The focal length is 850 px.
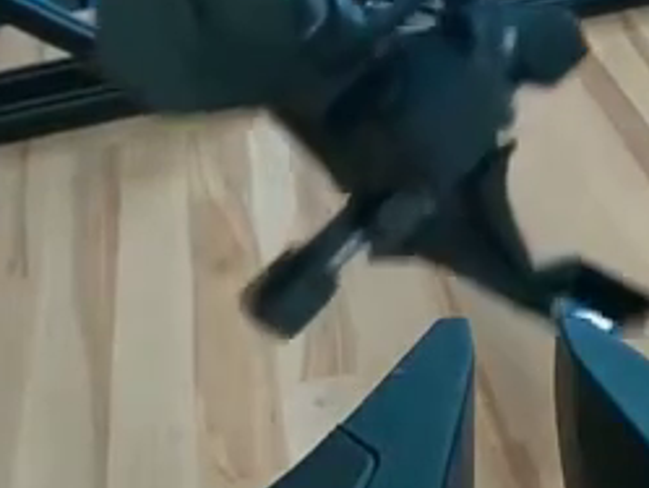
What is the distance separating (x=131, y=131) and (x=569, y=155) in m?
0.32

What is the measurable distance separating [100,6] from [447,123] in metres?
0.12

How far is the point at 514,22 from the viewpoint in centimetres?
34.9

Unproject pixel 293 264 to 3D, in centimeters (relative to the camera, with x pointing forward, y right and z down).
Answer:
(33.3, -1.1, 0.8)

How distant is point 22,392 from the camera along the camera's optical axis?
0.48m

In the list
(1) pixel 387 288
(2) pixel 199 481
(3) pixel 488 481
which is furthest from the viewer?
(1) pixel 387 288

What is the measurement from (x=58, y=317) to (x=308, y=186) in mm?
168

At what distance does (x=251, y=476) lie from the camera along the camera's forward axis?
413mm

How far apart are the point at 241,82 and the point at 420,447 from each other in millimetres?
220

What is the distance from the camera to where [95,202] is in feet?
1.93

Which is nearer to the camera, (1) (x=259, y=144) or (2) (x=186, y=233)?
(2) (x=186, y=233)

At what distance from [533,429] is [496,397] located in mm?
26

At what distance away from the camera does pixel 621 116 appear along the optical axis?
0.55m

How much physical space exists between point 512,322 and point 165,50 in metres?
0.25

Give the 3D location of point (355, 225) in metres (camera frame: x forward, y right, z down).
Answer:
(0.346, 0.014, -0.008)

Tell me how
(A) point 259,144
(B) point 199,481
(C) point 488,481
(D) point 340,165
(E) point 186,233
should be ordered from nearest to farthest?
1. (D) point 340,165
2. (C) point 488,481
3. (B) point 199,481
4. (E) point 186,233
5. (A) point 259,144

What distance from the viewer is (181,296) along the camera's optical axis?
0.51m

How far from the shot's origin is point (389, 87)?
311mm

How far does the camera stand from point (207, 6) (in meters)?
0.27

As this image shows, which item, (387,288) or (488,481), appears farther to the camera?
(387,288)

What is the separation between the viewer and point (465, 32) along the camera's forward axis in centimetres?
30.6

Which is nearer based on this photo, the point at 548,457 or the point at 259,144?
the point at 548,457

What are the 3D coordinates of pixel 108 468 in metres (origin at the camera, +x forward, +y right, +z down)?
(0.434, -0.102, 0.108)
